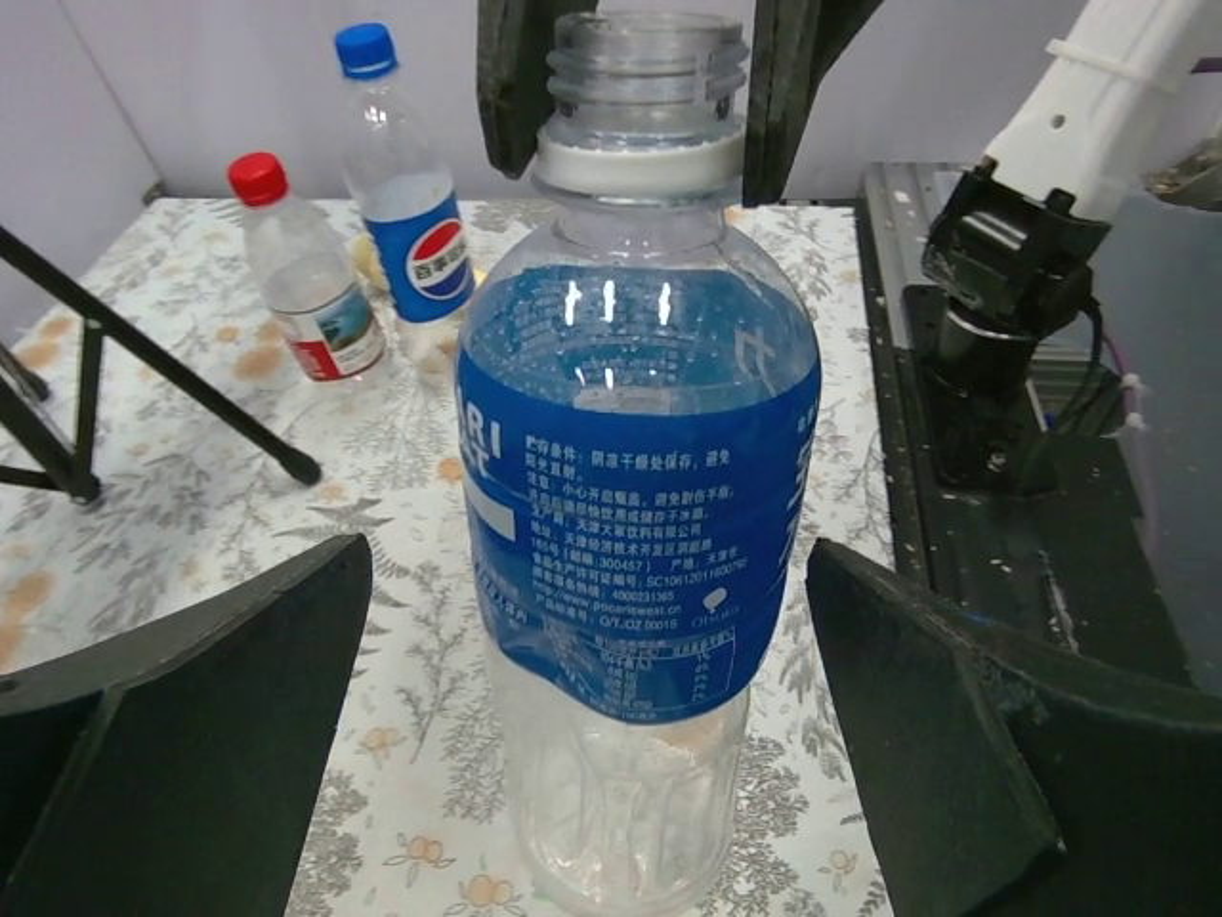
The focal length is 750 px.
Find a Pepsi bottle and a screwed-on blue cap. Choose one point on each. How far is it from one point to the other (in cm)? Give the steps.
Pepsi bottle: pixel (401, 186), depth ≈ 43.1 cm
Screwed-on blue cap: pixel (363, 46), depth ≈ 38.9 cm
Difference in the image plane ≈ 5.9 cm
Depth difference = 43.1 - 38.9 = 4.2 cm
Total distance = sqrt(difference in the image plane^2 + depth difference^2) = sqrt(5.9^2 + 4.2^2) = 7.2 cm
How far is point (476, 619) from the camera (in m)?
0.426
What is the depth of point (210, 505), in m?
0.498
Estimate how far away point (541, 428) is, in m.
0.106
